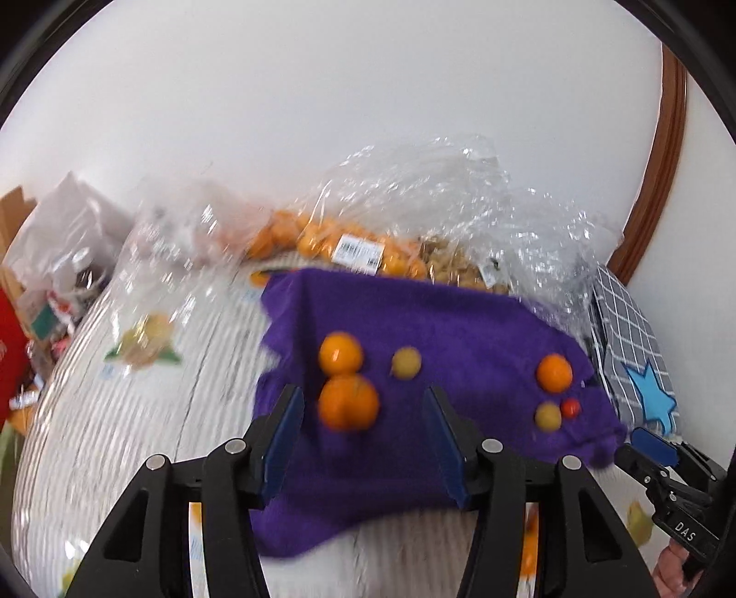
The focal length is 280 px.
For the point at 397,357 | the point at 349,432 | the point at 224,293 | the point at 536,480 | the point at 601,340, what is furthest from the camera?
the point at 601,340

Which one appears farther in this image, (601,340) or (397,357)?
(601,340)

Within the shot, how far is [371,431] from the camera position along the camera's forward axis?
195 mm

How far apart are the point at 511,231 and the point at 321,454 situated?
351 mm

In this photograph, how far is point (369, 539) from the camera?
0.140 meters

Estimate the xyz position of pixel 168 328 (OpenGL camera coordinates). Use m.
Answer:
(-0.185, -0.009, -0.222)

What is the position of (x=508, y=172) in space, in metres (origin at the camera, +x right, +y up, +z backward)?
(0.246, 0.248, -0.388)

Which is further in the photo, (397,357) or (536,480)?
(397,357)

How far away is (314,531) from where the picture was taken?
128 millimetres

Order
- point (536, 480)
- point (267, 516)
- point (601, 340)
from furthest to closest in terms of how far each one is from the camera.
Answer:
point (601, 340) → point (267, 516) → point (536, 480)

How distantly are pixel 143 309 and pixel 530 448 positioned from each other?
37.0 centimetres

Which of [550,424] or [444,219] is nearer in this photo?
[550,424]

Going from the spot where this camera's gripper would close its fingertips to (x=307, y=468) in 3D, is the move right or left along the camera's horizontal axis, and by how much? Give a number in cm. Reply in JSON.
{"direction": "left", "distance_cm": 3.3}

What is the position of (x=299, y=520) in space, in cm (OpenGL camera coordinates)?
(-3.5, -10.9, -12.3)

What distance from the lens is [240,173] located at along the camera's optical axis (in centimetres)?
35.9

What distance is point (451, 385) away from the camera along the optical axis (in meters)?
0.241

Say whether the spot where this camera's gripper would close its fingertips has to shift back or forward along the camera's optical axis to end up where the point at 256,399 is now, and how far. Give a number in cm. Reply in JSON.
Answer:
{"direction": "forward", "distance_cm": 4.0}

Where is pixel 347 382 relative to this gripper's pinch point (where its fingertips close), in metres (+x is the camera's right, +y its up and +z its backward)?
(-0.011, -0.009, -0.059)

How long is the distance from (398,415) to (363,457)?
4.6cm

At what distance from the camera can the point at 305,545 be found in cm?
12.5

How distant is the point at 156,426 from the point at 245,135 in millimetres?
385

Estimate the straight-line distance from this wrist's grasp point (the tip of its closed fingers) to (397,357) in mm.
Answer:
106

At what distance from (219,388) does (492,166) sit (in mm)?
459

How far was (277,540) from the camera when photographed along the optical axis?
117mm

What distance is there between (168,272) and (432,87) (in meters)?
0.413

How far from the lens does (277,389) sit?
0.557 feet

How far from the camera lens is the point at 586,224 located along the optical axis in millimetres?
231
